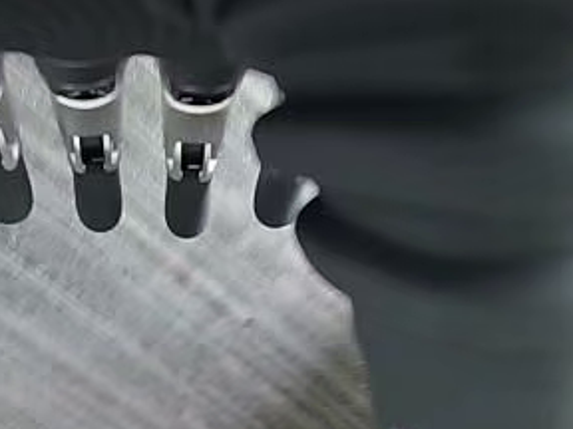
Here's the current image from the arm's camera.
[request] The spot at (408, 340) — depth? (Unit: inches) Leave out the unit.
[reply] 2.5
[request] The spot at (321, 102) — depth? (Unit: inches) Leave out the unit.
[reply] 2.6
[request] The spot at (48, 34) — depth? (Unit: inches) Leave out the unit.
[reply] 3.4
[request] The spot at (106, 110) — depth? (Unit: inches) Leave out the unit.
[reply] 5.9
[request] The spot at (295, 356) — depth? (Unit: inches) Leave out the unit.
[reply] 27.7
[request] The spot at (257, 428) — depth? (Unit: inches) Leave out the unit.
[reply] 26.8
